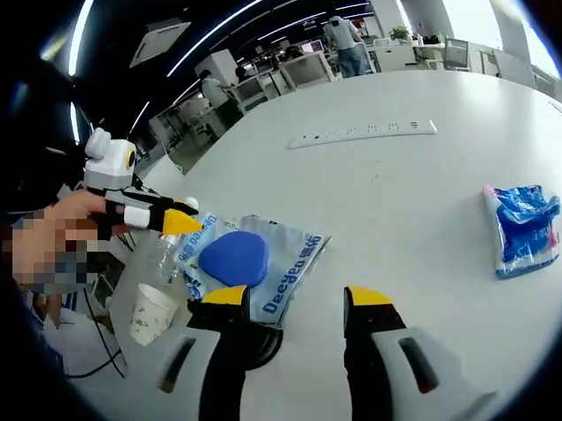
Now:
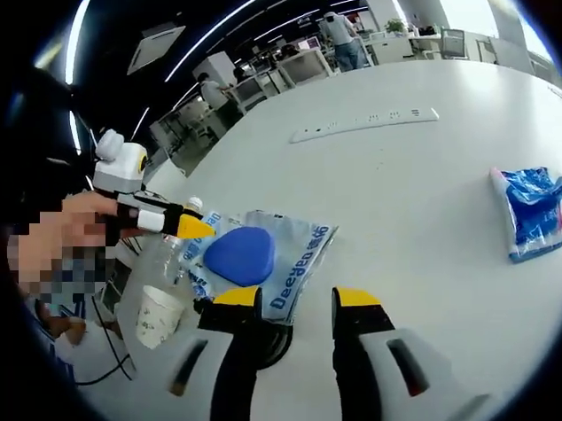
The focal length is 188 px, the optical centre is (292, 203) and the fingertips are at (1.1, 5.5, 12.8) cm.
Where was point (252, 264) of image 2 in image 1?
[246, 269]
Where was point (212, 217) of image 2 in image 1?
[208, 219]
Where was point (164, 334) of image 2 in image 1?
[157, 332]
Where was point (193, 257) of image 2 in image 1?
[188, 258]
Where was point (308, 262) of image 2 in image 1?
[300, 270]
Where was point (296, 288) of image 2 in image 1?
[288, 295]
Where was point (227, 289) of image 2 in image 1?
[216, 289]
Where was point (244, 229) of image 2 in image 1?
[239, 234]
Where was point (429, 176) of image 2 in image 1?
[423, 191]
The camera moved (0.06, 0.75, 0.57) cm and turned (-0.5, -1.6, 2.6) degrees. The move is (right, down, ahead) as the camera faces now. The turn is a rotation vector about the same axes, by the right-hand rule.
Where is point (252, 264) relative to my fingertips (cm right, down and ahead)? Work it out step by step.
In image 1: (246, 269)
Lens distortion: small
With the camera's turn undone = (246, 269) rotated by (0.5, 1.6, -2.6) degrees = (255, 269)
Disparity in y = 269 - 264 = 5 px, too small to triangulate
Estimated depth ≈ 17.6 cm
Right of the camera ≈ -4.0 cm
Down from the camera ≈ 6.0 cm
From the fingertips = (right, down, depth) - fingertips = (-4.0, 6.0, 17.6) - (1.1, 5.5, 12.8) = (-5.1, 0.5, 4.8) cm
Between the fingers? no
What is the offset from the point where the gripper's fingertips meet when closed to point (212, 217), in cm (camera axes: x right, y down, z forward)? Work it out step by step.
In image 1: (208, 219)
Lens distortion: small
With the camera's turn undone = (208, 219) rotated by (0.5, 1.6, -2.6) degrees = (215, 221)
Disparity in y = 221 - 217 = 4 px, too small to triangulate
Estimated depth ≈ 27.3 cm
Right of the camera ≈ -12.5 cm
Down from the camera ≈ 2.2 cm
From the fingertips = (right, down, depth) - fingertips = (-12.5, 2.2, 27.3) - (1.1, 5.5, 12.8) = (-13.6, -3.3, 14.5) cm
Between the fingers? no
